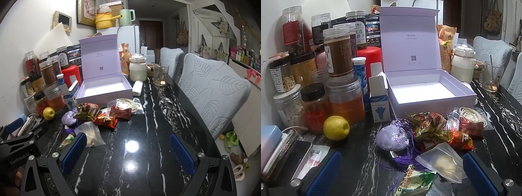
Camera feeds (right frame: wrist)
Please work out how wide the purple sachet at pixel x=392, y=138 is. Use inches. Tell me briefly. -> The purple sachet at pixel x=392, y=138 measures 2.3 in across.
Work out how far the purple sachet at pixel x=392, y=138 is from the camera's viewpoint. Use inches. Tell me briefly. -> The purple sachet at pixel x=392, y=138 has a depth from the camera of 10.5 in.
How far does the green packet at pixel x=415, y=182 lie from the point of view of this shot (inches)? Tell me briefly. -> The camera is separated from the green packet at pixel x=415, y=182 by 8.0 in.
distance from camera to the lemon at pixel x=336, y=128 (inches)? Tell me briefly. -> The lemon at pixel x=336, y=128 sits 10.8 in from the camera.
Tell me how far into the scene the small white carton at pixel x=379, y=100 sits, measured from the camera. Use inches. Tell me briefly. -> The distance between the lens and the small white carton at pixel x=379, y=100 is 12.9 in.
